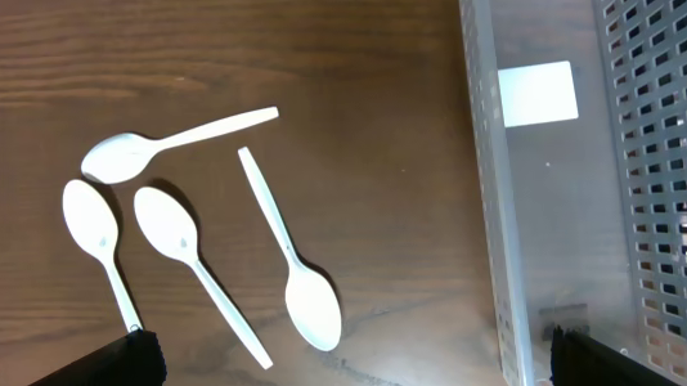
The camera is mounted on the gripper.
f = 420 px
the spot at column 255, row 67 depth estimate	13.4 inches
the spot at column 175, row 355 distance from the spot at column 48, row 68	10.2 inches
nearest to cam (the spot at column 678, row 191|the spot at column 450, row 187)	The spot at column 678, row 191
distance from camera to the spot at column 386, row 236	12.6 inches
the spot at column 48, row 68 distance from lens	13.9 inches
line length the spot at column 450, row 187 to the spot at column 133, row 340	10.5 inches
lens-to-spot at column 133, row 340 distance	3.4 inches
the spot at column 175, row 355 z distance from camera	12.9 inches
